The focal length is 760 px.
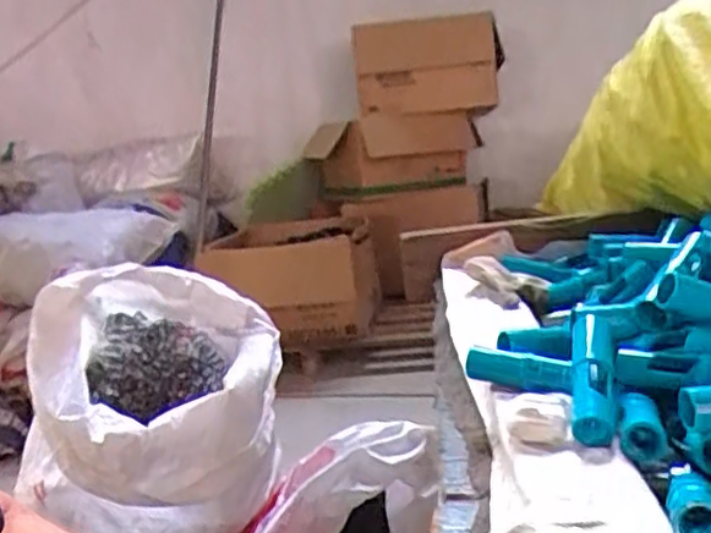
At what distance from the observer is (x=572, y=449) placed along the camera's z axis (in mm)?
535

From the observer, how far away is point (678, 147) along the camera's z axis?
826 mm

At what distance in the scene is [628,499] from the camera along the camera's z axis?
46.9 cm

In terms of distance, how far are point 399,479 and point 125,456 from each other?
0.465 m

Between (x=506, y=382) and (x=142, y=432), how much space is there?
1.345ft

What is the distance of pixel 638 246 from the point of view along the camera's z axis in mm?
758

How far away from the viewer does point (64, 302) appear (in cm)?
100.0

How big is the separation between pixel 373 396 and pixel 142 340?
50.77 inches

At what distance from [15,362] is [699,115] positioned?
2482 mm

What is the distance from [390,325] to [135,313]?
143.7cm

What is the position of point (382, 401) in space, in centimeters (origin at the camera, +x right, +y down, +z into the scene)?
(8.6, 43.4, 244.0)

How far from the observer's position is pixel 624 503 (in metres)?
0.465

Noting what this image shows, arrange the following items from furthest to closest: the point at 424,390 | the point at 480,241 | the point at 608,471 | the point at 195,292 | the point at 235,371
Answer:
1. the point at 424,390
2. the point at 195,292
3. the point at 480,241
4. the point at 235,371
5. the point at 608,471

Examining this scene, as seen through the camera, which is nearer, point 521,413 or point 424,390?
point 521,413

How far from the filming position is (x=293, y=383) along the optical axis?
2828 millimetres

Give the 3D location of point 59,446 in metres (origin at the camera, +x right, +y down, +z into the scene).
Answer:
(-0.345, 0.210, 0.884)

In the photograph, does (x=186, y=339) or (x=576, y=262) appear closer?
(x=576, y=262)

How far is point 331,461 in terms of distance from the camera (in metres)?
1.112

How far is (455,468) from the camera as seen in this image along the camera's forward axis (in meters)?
0.620

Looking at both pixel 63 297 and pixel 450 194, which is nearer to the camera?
pixel 63 297

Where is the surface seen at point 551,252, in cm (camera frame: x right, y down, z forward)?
(26.3, -1.9, 101.9)

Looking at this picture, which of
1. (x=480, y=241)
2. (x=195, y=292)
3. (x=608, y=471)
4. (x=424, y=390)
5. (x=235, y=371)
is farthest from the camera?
(x=424, y=390)

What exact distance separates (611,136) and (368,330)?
1778 mm
